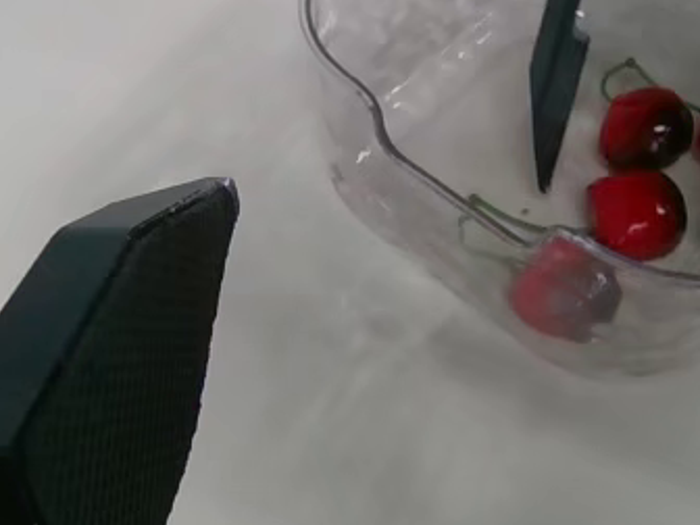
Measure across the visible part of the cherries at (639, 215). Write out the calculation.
True span ≈ 2.7 cm
Edges: (593, 223), (683, 208)
Span in the image = √((683 - 593)² + (223 - 208)²) = 91 px
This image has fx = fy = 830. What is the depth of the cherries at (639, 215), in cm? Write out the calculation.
Depth = focal length × true span / span in the image = 830 × 2.7 / 91 = 24.6 cm
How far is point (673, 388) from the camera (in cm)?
23.9
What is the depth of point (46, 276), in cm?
6.9
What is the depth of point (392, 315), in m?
0.246
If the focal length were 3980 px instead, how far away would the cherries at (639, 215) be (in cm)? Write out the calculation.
Depth = focal length × true span / span in the image = 3980 × 2.7 / 91 = 118.1 cm
